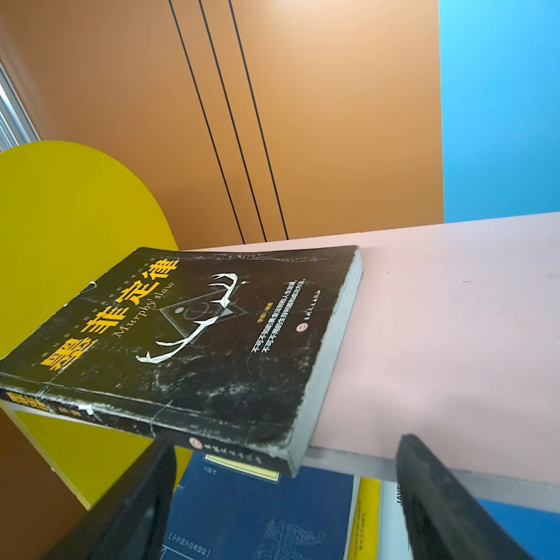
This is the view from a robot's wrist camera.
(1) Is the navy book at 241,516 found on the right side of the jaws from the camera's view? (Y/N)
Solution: N
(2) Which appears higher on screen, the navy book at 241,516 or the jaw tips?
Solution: The jaw tips.
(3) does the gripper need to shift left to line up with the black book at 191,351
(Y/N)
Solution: Y
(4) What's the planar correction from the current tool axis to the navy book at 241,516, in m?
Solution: 0.040 m left / 0.244 m down.
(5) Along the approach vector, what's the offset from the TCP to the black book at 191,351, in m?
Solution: 0.065 m forward.
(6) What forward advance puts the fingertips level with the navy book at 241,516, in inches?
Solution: Approx. 4.3 in.
